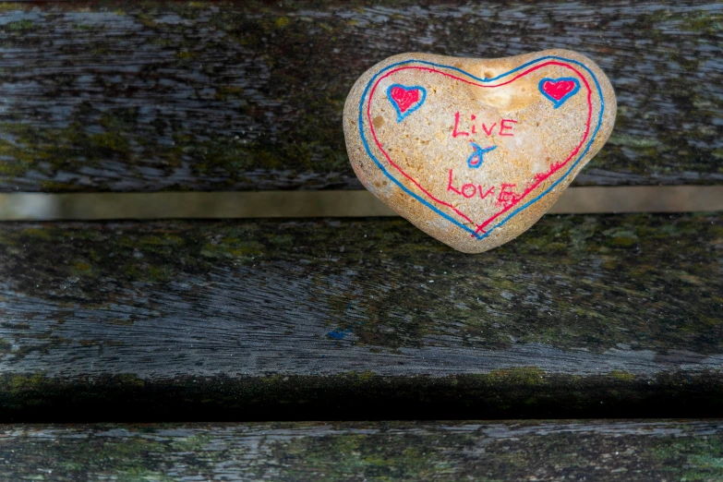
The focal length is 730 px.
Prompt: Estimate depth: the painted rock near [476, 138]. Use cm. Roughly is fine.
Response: around 22 cm

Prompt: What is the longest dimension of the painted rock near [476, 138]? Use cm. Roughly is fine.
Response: around 8 cm

